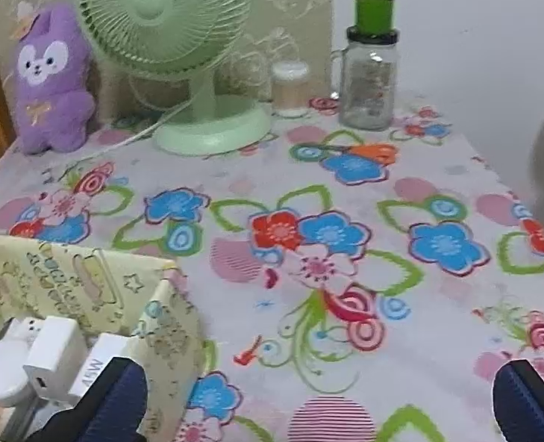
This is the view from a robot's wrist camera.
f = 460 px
The distance between the lens and pixel (213, 402) is 30 centimetres.
Taking depth into account, the fan at (166, 18) and pixel (163, 252) are 25 centimetres apart.
From the camera's viewpoint, the closer of pixel (226, 128) and the fan at (166, 18) is the fan at (166, 18).
The camera is separated from pixel (20, 196) by 54 centimetres.
